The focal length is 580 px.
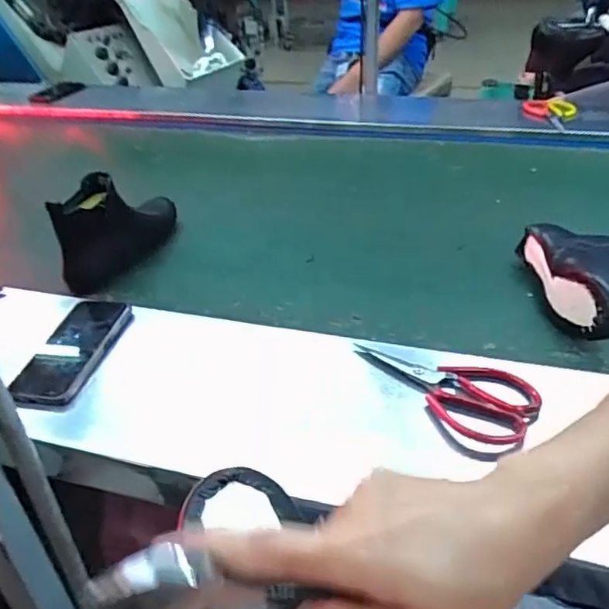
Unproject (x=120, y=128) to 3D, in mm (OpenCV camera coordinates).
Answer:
(-462, -442, 1455)

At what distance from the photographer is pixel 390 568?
0.764 feet

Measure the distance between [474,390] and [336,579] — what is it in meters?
0.40

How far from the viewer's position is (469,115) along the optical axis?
133.2cm

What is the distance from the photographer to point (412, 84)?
2003 millimetres

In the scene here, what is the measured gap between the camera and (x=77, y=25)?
2073mm

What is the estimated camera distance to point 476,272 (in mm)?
871

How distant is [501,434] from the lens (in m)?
0.56

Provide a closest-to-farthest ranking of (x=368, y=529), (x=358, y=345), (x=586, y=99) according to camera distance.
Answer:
(x=368, y=529)
(x=358, y=345)
(x=586, y=99)

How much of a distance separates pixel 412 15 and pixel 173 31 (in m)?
0.79

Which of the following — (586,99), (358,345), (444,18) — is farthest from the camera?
(444,18)

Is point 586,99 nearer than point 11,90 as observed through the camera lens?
Yes

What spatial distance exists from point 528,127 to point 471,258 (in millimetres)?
488

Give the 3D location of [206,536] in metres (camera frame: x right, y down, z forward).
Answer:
(-0.039, 0.093, 0.232)

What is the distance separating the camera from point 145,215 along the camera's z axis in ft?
3.07

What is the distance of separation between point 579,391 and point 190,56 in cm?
178.8

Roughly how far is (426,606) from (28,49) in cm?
234.7

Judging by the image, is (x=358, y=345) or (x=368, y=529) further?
(x=358, y=345)

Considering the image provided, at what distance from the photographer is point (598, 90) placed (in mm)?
1422

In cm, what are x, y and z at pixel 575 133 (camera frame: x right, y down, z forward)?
(57.1, -36.0, 122.4)

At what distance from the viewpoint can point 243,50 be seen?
2.07 m

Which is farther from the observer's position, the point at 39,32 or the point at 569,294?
the point at 39,32

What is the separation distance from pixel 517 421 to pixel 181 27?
184.8cm
